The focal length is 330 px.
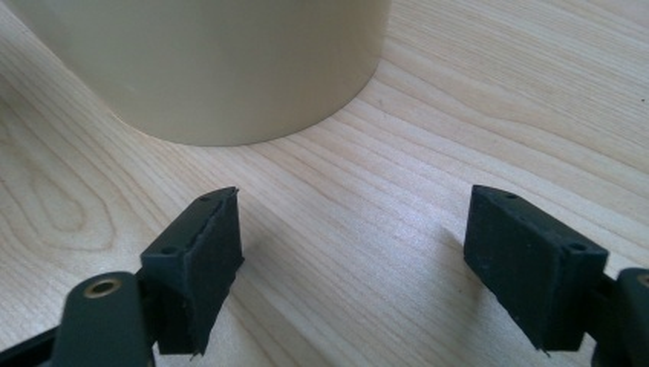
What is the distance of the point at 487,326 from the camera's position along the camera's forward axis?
94mm

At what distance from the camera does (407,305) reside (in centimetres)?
9.7

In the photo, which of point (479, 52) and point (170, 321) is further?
point (479, 52)

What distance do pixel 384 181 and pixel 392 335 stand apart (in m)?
0.050

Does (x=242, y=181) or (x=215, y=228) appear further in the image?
(x=242, y=181)

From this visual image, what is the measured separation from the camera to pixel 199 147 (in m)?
0.125

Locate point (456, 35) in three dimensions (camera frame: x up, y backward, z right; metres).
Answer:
(0.069, -0.156, 0.063)

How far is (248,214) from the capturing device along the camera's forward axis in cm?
11.1

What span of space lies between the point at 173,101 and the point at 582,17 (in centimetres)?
19.2

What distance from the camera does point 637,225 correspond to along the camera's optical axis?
10.8 cm

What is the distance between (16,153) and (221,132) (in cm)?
8.0

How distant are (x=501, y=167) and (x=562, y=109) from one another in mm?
42

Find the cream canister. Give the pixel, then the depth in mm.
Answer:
(205, 61), 89 mm

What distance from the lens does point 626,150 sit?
0.403 ft

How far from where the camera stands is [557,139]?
0.412ft

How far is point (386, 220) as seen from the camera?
11.0 centimetres

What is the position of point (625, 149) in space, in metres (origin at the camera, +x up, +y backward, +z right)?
(0.013, -0.123, 0.112)
